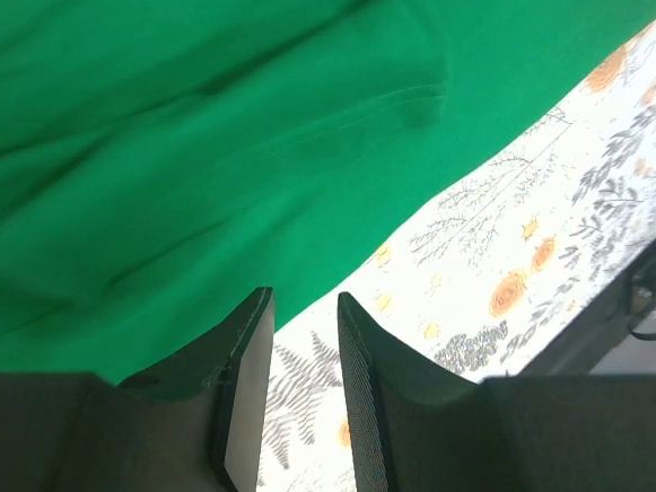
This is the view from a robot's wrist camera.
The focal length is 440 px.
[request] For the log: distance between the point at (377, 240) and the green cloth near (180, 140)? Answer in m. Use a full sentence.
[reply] The straight-line distance between the point at (377, 240) and the green cloth near (180, 140) is 0.109 m.
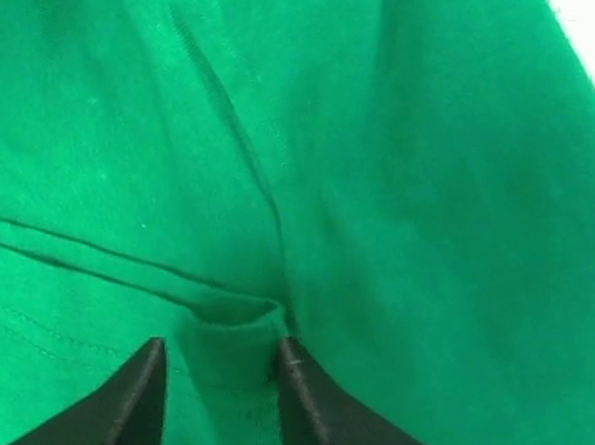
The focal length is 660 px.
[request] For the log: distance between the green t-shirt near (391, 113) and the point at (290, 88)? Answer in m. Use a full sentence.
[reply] The straight-line distance between the green t-shirt near (391, 113) and the point at (290, 88) is 0.023 m.
